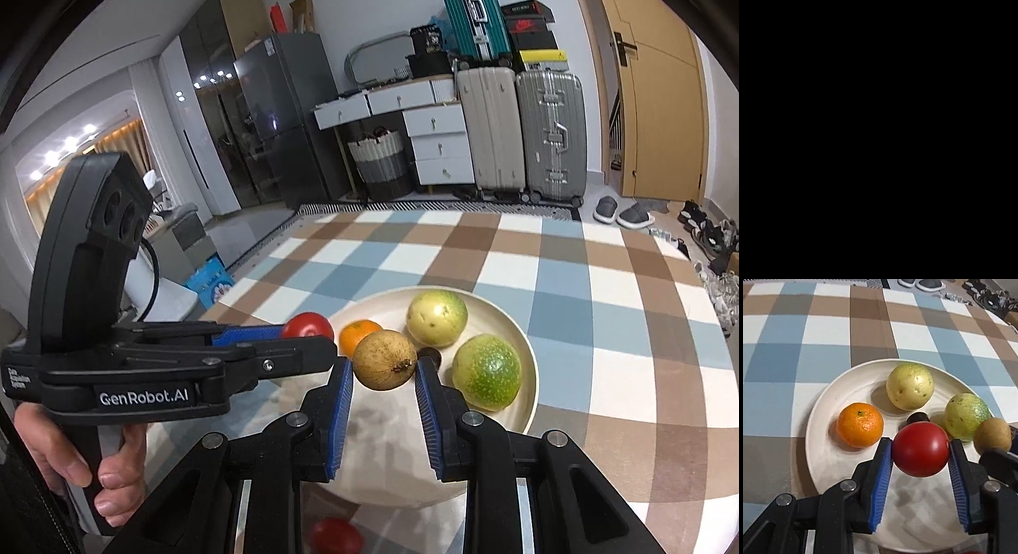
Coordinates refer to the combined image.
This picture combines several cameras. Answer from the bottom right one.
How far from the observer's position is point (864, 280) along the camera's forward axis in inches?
50.08

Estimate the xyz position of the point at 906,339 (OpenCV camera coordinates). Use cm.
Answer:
(3.7, -11.5, 30.8)

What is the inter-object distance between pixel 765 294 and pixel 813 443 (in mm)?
305

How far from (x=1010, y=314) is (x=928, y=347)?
4.179 feet

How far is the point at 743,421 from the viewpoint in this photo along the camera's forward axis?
0.191 metres

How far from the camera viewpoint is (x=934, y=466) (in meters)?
0.113

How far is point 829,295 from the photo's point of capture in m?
0.330

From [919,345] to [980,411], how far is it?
15.6 cm

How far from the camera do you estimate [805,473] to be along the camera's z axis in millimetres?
183

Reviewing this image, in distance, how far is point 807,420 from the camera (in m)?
0.211

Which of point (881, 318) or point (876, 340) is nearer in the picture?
point (876, 340)

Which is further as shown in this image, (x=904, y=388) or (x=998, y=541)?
(x=904, y=388)

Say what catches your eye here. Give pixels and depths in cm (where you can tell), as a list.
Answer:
- pale yellow fruit [910,386]: 19.8 cm
- small dark fruit [918,418]
- brown fruit [992,436]: 11.9 cm
- white plate [828,410]: 20.1 cm
- green-yellow fruit [967,416]: 19.5 cm
- red tomato [920,449]: 11.0 cm

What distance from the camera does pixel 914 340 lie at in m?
0.312

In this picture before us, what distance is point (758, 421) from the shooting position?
0.196 m

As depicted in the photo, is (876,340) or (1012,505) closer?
(1012,505)

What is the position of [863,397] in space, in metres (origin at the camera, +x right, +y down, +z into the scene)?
(-0.019, -0.019, 0.229)

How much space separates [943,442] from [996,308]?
5.660ft
